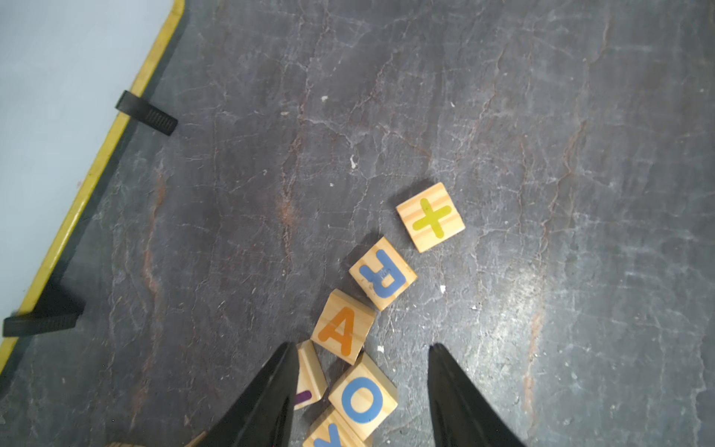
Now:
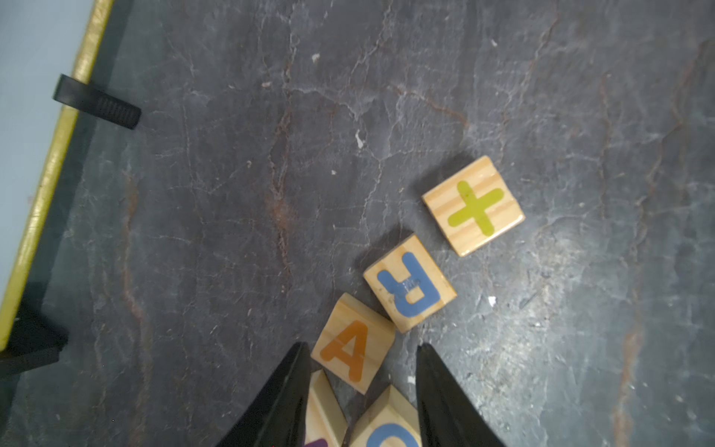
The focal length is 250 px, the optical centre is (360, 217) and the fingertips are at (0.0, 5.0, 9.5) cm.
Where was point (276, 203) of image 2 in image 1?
[284, 205]
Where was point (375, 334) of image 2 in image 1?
[360, 316]
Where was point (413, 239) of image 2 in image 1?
[383, 241]
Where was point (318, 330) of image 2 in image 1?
[312, 309]
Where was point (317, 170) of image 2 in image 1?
[319, 182]
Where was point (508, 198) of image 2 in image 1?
[454, 213]
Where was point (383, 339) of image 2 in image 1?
[366, 320]
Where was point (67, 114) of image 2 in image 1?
[120, 119]
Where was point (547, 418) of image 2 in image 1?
[478, 378]
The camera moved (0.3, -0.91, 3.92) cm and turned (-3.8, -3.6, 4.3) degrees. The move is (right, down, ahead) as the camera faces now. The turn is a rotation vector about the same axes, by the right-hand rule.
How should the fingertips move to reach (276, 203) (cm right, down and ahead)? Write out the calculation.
Match in image 1: (284, 205)
Lens distortion: small
Corrected for the turn = (284, 205) rotated by (3.8, 3.6, -4.3) degrees = (299, 194)
Parallax in x = 299 - 276 = 23 px
Pixels from centre = 299 - 360 = -61 px
Depth = (focal length · move right - pixels from centre · move ahead) / parallax = (250 · 0.3 - (-61) · 3.92) / 23 = (75 - (-239.12)) / 23 = 314.12 / 23 = 13.7 cm
Right of the camera = (x - centre x) · depth / focal length = (276 - 360) · 13.7 / 250 = -4.6 cm
Down from the camera = (y - centre y) · depth / focal length = (203 - 217) · 13.7 / 250 = -0.8 cm
From the fingertips = (right, down, depth) - fingertips = (-4.6, -0.8, 13.7) - (0.0, 5.0, 9.5) = (-4.6, -5.8, 4.2) cm
Is that point where the fingertips would close? no
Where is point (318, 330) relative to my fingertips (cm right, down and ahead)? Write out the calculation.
Match in image 1: (312, 309)
Lens distortion: small
Corrected for the turn = (312, 309) rotated by (3.8, 3.6, -4.3) degrees = (335, 292)
Parallax in y = 292 - 330 = -38 px
Pixels from centre = 292 - 217 = 75 px
Depth = (focal length · move down - pixels from centre · move ahead) / parallax = (250 · (-0.91) - 75 · 3.92) / (-38) = (-227.5 - 294) / (-38) = -521.5 / (-38) = 13.7 cm
Right of the camera ≈ -2.3 cm
Down from the camera ≈ 5.8 cm
From the fingertips = (right, down, depth) - fingertips = (-2.3, 5.8, 13.7) - (0.0, 5.0, 9.5) = (-2.3, 0.8, 4.2) cm
Is that point where the fingertips would close? no
